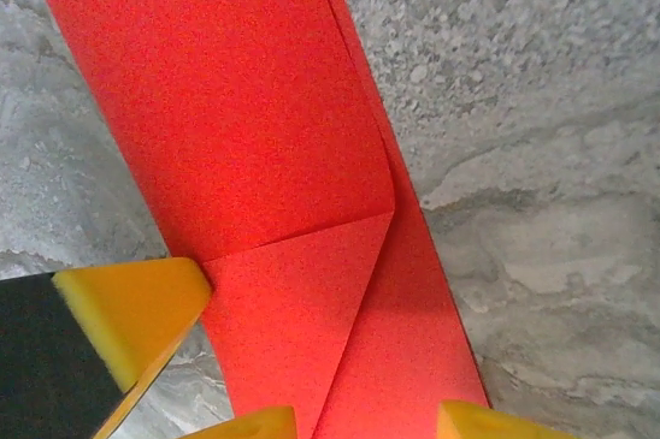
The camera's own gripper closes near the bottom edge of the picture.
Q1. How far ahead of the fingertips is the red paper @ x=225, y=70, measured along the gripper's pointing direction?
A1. 4.7 cm

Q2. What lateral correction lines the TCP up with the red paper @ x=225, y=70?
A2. left 3.3 cm

